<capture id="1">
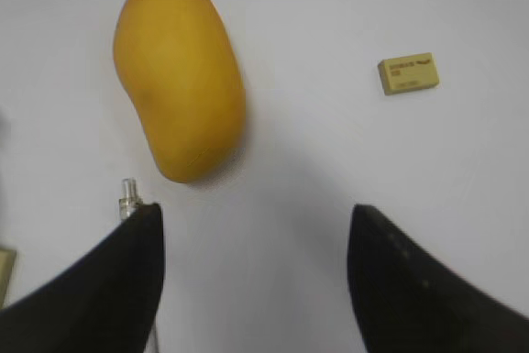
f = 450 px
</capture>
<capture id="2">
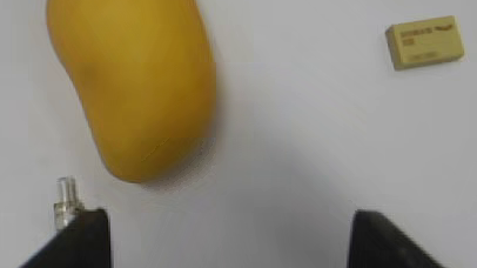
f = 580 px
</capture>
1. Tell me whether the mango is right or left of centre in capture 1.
left
